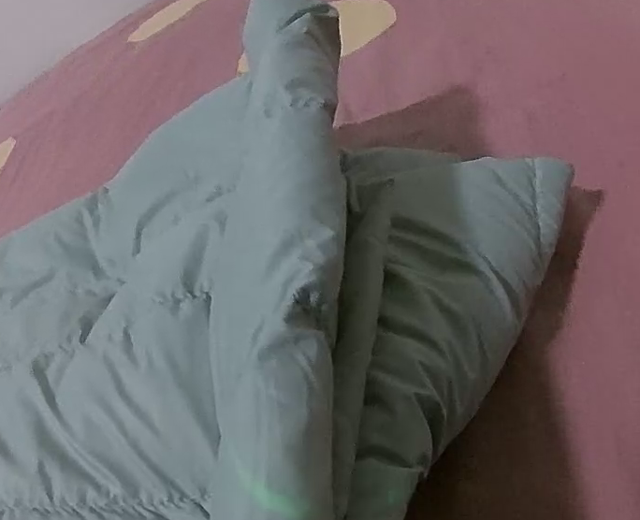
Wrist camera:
Q: How far is the jacket @ (x=17, y=441) from where the picture was taken? (in cm) Round it. Tell me briefly.
A: I'd estimate 16 cm.
Q: How far is the sleeve @ (x=298, y=58) from where the picture was taken? (in cm) Round it. Tell me briefly.
A: I'd estimate 14 cm.
Q: How far is pixel (x=35, y=433) from where the picture was taken? (in cm) Round it. Tell me briefly.
A: I'd estimate 15 cm.
